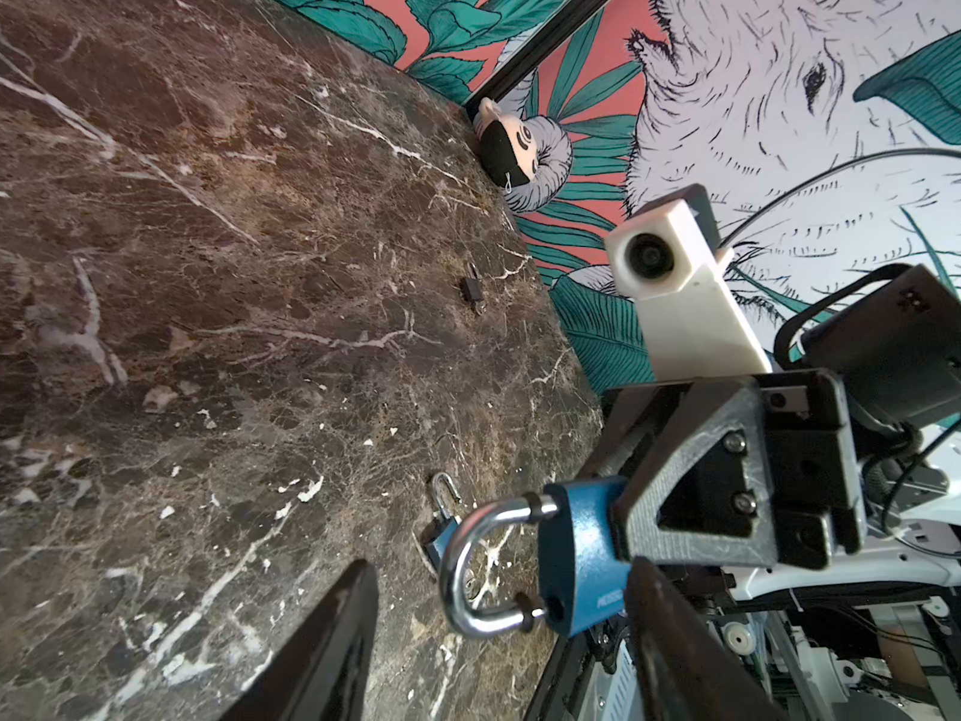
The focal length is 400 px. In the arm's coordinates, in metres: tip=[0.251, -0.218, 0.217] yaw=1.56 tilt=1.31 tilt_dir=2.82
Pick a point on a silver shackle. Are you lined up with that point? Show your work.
Silver shackle: at (523, 509)
Where the gripper would land, going straight down: (471, 588)
Error right in the image ≈ 0.007 m
Error up in the image ≈ 0.017 m
Image right, in the arm's axes = (cos(yaw), sin(yaw)) = (cos(1.56), sin(1.56)) = (0.011, 1.000)
Image up, in the arm's axes = (-sin(yaw), cos(yaw)) = (-1.000, 0.011)
Move = error right × image right + error up × image up = 0.007 × (0.011, 1.000) + 0.017 × (-1.000, 0.011) = (-0.017, 0.007) m
New position = tip + move = (0.251, -0.218) + (-0.017, 0.007) = (0.234, -0.211) m
Distance to move = √((-0.017)² + 0.007²) = 0.018 m
Lined up (within 0.02 m)? 0.018 < 0.02, so yes
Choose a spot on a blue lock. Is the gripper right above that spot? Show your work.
Blue lock: at (583, 574)
Where the gripper would land, going straight down: (471, 588)
Error right in the image ≈ 0.030 m
Error up in the image ≈ 0.005 m
Image right, in the arm's axes = (cos(yaw), sin(yaw)) = (cos(1.56), sin(1.56)) = (0.011, 1.000)
Image up, in the arm's axes = (-sin(yaw), cos(yaw)) = (-1.000, 0.011)
Move = error right × image right + error up × image up = 0.030 × (0.011, 1.000) + 0.005 × (-1.000, 0.011) = (-0.005, 0.030) m
New position = tip + move = (0.251, -0.218) + (-0.005, 0.030) = (0.246, -0.188) m
Distance to move = √((-0.005)² + 0.030²) = 0.030 m
Lined up (within 0.02 m)? 0.030 ≥ 0.02, so no
